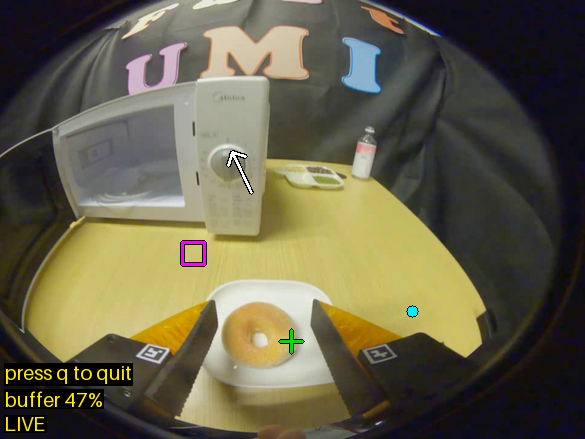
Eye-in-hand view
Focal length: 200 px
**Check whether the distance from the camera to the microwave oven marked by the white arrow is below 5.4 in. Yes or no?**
No.

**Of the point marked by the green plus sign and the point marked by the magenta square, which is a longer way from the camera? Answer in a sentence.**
The point marked by the magenta square is the farther one.

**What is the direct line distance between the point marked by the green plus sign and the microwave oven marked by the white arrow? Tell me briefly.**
Just about 9.1 in.

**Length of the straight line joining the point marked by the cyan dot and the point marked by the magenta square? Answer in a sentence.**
It's about 13.0 in.

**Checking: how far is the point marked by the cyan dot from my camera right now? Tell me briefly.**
Approximately 8.1 in.

